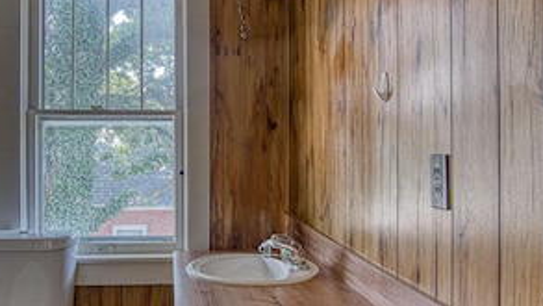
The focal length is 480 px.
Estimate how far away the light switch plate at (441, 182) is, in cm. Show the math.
Edge pixels: (439, 153), (440, 210)
True span: about 13.1 cm
Span in pixels = sqrt((440 - 439)^2 + (210 - 153)^2) = 57 px
Depth = focal length * true span / span in pixels = 480 * 13.1 / 57 = 110.3 cm
